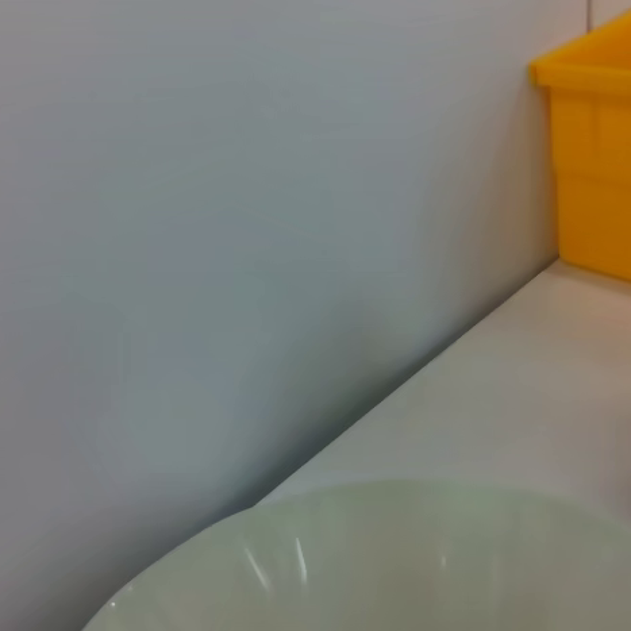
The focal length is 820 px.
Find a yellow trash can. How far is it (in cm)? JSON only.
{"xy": [604, 80], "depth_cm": 38.4}
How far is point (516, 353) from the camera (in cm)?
41.7
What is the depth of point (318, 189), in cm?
35.2
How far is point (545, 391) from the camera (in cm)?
38.9
